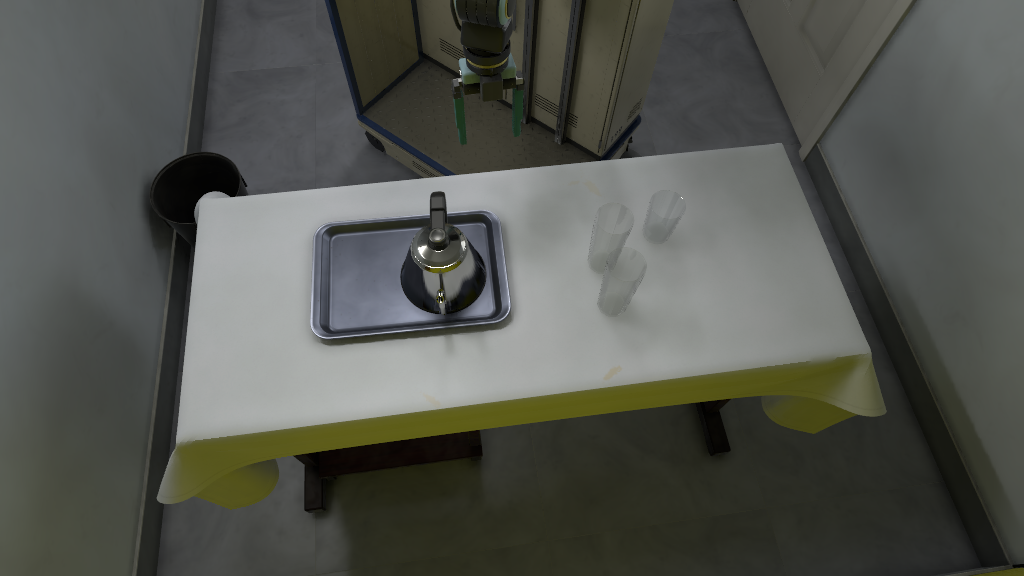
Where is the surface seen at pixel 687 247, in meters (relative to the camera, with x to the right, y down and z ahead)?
(0.331, -0.076, 1.188)

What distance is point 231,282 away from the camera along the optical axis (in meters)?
1.132

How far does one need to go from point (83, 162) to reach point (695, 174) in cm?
140.8

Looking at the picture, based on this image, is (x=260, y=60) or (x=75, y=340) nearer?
(x=75, y=340)

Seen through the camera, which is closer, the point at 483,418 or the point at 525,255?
the point at 483,418

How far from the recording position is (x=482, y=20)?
33.48 inches

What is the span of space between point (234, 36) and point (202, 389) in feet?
6.336

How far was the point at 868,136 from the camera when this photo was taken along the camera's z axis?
1911 mm

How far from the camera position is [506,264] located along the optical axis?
1.163 metres

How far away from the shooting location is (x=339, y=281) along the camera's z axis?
3.729 ft

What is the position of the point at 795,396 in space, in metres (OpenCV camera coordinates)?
(0.590, 0.226, 1.312)

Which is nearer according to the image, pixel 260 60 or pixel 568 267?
pixel 568 267

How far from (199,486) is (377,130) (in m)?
1.321

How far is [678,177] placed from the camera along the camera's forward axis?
4.144ft

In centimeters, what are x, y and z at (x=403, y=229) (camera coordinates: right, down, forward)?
(-20.5, -11.0, 119.0)

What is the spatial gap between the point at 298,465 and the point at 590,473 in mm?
802

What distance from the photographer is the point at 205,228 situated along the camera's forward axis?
3.869 ft

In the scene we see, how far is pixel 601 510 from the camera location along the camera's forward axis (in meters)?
1.694

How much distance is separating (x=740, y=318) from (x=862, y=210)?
44.86 inches

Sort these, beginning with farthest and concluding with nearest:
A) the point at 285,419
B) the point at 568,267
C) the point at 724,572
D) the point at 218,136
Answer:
the point at 218,136 → the point at 724,572 → the point at 568,267 → the point at 285,419

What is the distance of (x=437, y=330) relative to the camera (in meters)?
1.099

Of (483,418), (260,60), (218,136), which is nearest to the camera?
(483,418)

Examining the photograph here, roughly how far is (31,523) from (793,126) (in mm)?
2469
